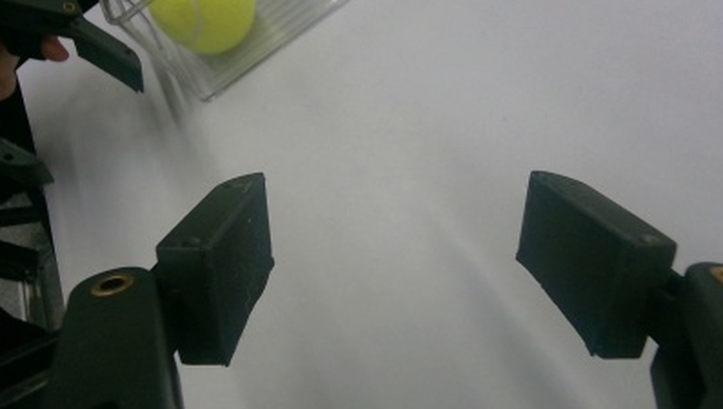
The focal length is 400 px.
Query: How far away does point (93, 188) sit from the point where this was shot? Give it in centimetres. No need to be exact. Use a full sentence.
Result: Along the camera's viewing axis, point (93, 188) is 28 centimetres out.
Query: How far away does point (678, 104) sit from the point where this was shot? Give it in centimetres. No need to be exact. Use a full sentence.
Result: Along the camera's viewing axis, point (678, 104) is 17 centimetres out.
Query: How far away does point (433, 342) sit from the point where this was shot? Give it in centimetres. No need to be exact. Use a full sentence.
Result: Along the camera's viewing axis, point (433, 342) is 16 centimetres out.
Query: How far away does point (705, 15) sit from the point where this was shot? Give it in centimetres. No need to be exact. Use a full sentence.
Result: Along the camera's viewing axis, point (705, 15) is 18 centimetres out.
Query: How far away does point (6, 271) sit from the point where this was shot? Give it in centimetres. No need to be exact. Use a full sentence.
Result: Along the camera's viewing axis, point (6, 271) is 120 centimetres out.
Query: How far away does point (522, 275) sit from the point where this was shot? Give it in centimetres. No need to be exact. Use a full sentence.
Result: Along the camera's viewing axis, point (522, 275) is 16 centimetres out.
